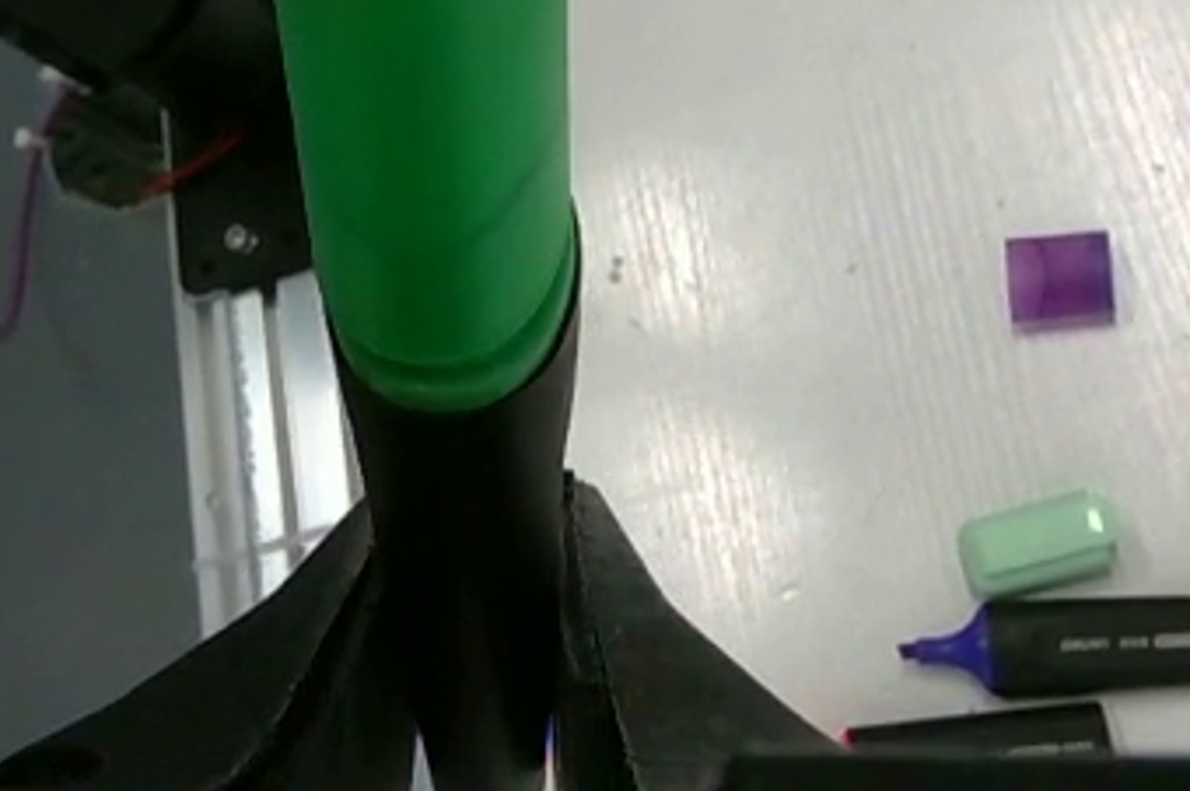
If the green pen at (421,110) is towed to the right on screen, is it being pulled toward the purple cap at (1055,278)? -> Yes
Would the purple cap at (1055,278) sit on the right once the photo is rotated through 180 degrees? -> No
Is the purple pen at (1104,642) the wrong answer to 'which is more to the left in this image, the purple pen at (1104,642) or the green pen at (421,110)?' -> Yes
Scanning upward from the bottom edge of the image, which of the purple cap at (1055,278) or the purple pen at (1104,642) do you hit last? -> The purple cap
